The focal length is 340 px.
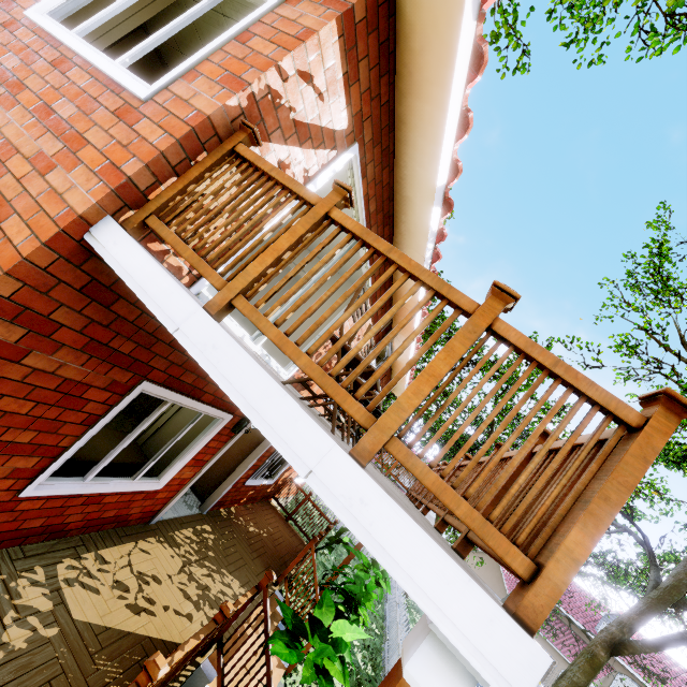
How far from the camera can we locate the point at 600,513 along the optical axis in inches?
50.9

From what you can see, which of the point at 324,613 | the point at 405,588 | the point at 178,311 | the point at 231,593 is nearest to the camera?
the point at 405,588

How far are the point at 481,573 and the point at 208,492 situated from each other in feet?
119

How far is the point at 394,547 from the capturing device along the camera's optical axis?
129 cm

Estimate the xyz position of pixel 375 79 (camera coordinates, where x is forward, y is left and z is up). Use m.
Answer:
(3.04, -0.28, 2.34)

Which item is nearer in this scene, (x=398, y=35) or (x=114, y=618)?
(x=398, y=35)

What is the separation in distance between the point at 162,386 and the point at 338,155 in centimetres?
291

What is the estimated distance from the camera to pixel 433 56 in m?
2.79

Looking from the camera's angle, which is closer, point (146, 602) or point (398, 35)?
point (398, 35)

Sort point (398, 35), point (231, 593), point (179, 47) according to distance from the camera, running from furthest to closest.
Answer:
point (179, 47) > point (231, 593) > point (398, 35)

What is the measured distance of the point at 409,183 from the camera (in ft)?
13.5

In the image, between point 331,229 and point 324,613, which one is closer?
point 324,613

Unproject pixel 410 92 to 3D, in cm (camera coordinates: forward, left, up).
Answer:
(320, -62, 233)

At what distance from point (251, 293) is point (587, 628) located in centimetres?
4415

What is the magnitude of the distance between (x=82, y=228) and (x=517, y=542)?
279 centimetres

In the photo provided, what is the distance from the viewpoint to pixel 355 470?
1411 millimetres

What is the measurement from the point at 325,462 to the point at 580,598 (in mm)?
47654

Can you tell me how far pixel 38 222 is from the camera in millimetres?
2039

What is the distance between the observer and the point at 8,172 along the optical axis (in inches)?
88.6

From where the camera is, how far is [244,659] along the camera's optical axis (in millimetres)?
4891

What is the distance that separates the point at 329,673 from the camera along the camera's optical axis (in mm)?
3803

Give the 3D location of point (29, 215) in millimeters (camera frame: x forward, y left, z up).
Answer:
(2074, 1896, 775)

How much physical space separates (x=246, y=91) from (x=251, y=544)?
7985 millimetres
